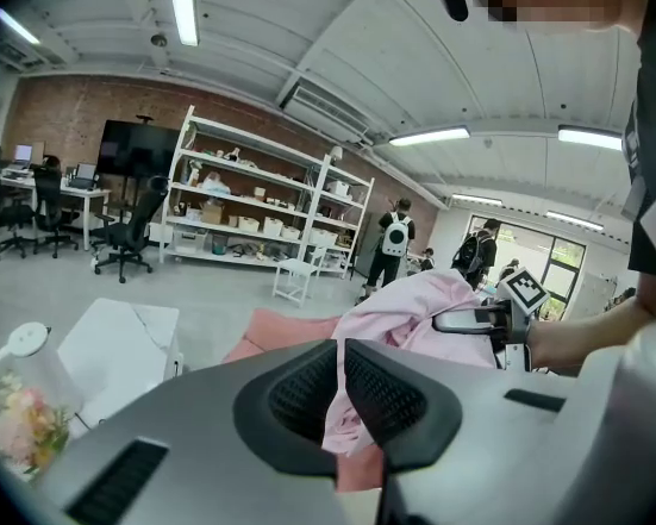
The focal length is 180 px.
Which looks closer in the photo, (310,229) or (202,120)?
(202,120)

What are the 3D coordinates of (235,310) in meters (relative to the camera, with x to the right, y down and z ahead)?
(-0.999, 0.520, 1.828)

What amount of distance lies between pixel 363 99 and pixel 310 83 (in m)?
0.865

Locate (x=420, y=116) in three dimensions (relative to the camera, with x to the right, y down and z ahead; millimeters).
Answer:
(1419, -2275, 2064)

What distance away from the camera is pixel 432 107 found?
176.7 cm

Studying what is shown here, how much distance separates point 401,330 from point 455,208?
655.2 cm

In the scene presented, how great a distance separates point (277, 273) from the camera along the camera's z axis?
87.84 inches

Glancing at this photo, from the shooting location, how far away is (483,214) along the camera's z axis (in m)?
4.369

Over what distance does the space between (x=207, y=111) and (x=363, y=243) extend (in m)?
4.292

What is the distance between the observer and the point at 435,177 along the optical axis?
4.138 metres

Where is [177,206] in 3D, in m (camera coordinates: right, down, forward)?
(-2.178, -0.759, 2.133)

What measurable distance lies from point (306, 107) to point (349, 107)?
710 millimetres

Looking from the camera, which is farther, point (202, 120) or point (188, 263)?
point (188, 263)

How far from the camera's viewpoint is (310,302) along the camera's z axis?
2449 mm

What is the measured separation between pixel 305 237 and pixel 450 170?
3824 millimetres

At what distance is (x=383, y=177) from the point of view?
166.67 inches

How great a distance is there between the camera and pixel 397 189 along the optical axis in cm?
458.2

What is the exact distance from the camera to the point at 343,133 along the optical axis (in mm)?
2914

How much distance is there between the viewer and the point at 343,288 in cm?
326.5

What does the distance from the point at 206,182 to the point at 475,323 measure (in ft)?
9.647

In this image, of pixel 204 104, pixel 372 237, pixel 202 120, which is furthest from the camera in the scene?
pixel 372 237

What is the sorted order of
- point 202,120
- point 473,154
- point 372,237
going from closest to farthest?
point 202,120 → point 473,154 → point 372,237

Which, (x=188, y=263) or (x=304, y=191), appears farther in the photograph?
(x=304, y=191)
